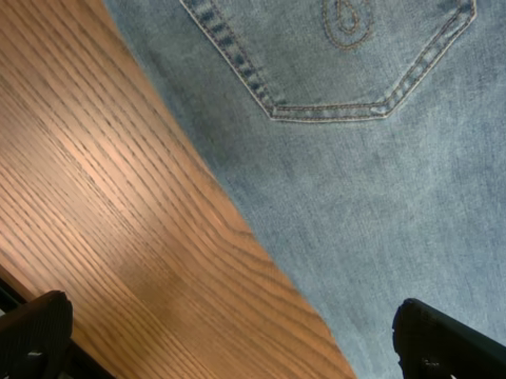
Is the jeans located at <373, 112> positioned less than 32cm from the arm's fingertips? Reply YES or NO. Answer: YES.
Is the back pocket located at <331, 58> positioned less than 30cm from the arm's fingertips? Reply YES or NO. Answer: YES.
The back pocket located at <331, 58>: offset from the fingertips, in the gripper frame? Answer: 5.4cm right, 5.5cm up, 13.3cm forward.
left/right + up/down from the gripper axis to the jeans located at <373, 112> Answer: 8.2cm right, 2.5cm up.
